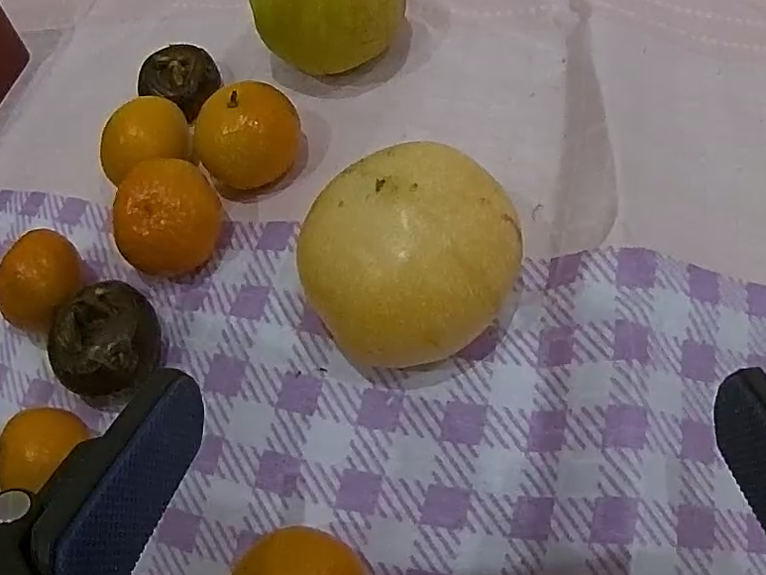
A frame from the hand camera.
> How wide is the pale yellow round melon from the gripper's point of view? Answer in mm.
62 millimeters
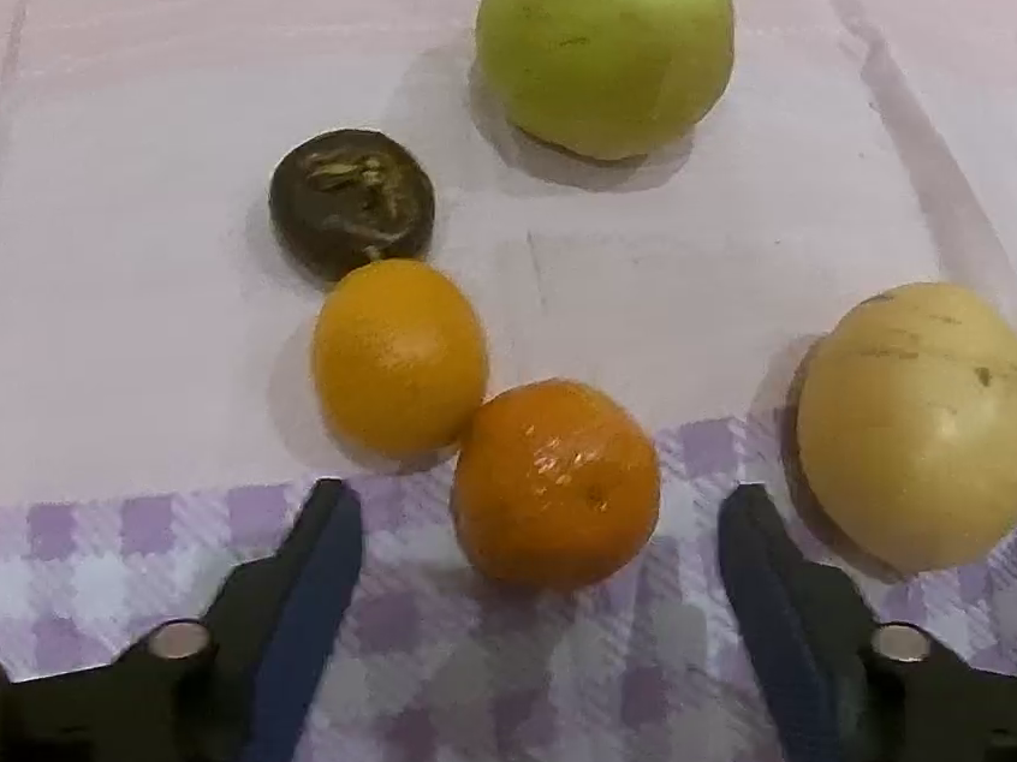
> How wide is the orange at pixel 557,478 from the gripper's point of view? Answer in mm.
39 millimeters
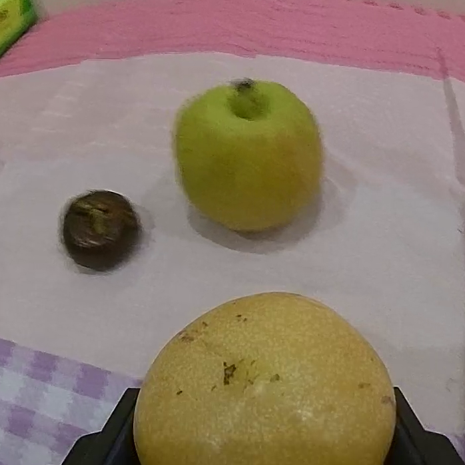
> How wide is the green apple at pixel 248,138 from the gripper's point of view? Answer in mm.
57 millimeters
